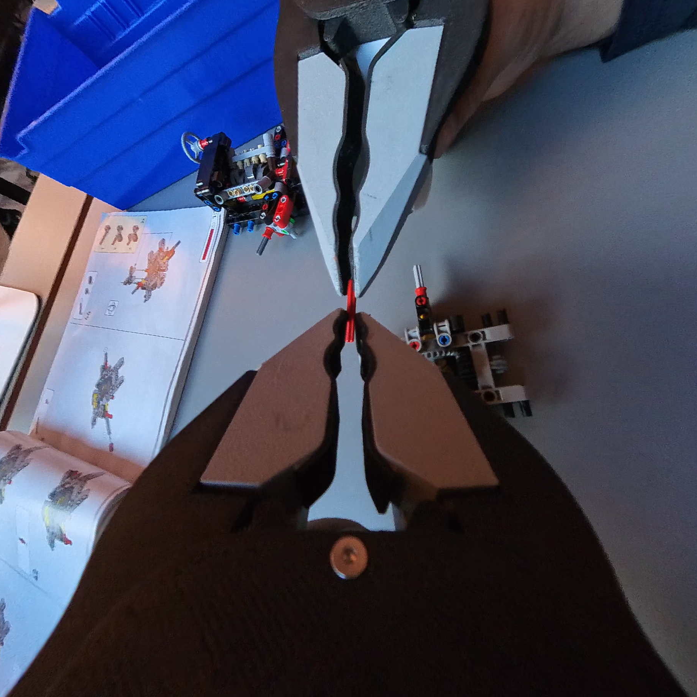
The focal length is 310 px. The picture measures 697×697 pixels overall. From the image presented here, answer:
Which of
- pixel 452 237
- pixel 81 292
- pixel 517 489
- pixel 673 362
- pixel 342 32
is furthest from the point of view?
pixel 81 292

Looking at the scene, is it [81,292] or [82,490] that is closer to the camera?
[82,490]

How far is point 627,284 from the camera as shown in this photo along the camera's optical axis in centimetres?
15.9

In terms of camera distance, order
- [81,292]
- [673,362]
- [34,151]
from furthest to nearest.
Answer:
[81,292] → [34,151] → [673,362]

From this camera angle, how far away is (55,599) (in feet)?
0.808

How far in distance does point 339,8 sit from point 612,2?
0.159 metres

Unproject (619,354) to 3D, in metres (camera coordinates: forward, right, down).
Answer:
(0.154, 0.137, 0.003)

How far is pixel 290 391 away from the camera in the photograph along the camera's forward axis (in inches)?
3.47

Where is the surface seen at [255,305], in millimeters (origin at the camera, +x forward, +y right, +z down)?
(254, -77, -36)

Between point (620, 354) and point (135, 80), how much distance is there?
37.4 centimetres

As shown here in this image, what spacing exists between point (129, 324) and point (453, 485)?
1.114ft

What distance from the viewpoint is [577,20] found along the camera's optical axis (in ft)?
0.524

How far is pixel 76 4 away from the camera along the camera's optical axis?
1.066ft

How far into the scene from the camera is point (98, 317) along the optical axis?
325 mm

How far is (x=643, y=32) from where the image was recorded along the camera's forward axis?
0.171 metres

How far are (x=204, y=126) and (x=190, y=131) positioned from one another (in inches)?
0.55

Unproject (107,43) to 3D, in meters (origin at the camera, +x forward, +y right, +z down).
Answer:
(0.357, -0.283, -0.359)

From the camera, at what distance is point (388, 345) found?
0.107 metres

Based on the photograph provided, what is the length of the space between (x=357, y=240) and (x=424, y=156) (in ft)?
0.133

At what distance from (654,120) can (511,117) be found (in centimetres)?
7.6

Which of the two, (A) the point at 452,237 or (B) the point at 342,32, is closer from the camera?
(B) the point at 342,32

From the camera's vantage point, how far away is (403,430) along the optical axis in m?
0.076

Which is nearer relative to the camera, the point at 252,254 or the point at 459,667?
the point at 459,667
